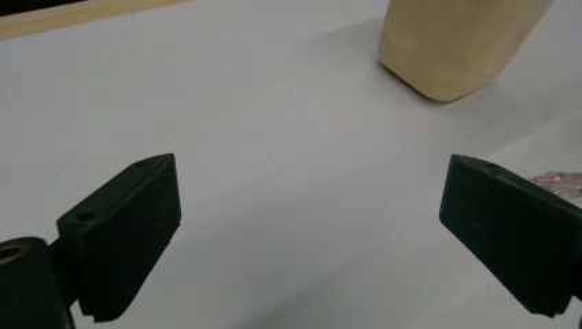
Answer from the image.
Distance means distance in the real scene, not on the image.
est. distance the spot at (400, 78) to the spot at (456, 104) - 1.9in.
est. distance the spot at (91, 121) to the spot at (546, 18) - 17.5in.
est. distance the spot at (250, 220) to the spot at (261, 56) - 6.2in.
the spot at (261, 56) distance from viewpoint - 10.4in.
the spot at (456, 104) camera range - 9.2in.
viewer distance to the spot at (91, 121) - 8.5in.
